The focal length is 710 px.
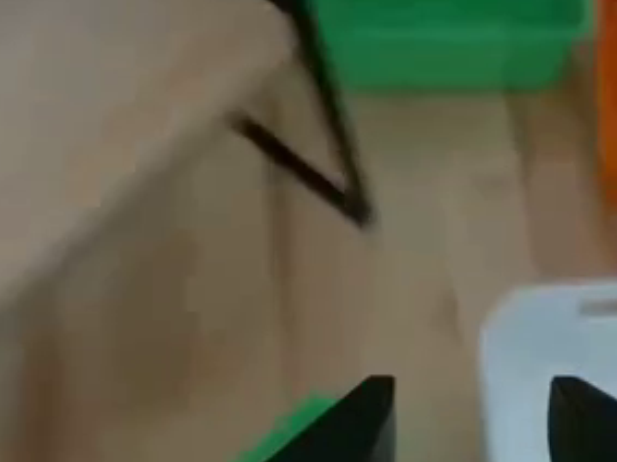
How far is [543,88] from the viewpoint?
40.0cm

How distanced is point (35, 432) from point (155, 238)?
11.7 centimetres

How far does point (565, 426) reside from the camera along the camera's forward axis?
0.300 feet

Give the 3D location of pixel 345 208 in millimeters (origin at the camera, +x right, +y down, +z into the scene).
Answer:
(21, -12, 387)

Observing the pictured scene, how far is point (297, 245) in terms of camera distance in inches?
15.27

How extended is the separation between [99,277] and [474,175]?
212 millimetres

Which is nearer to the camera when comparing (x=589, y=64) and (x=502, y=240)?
(x=502, y=240)

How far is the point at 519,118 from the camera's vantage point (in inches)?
15.53

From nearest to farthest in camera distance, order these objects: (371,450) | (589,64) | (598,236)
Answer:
1. (371,450)
2. (598,236)
3. (589,64)

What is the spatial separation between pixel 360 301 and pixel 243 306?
62 millimetres

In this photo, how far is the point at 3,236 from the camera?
0.24 metres

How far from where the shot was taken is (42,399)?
1.243 ft

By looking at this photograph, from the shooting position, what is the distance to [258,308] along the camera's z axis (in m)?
0.38

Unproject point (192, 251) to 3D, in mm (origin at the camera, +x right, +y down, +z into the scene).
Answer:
(-61, 12, 400)

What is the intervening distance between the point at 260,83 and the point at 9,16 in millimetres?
100

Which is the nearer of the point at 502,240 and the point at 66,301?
the point at 502,240

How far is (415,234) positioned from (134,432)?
174 mm

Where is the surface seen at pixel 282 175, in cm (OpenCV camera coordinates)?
(-1.3, -3.1, 41.0)

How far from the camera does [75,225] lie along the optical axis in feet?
0.78

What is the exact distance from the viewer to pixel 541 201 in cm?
36.8

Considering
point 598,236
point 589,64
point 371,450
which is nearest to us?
point 371,450

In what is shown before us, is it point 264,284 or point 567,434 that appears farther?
point 264,284

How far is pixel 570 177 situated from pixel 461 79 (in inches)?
3.43
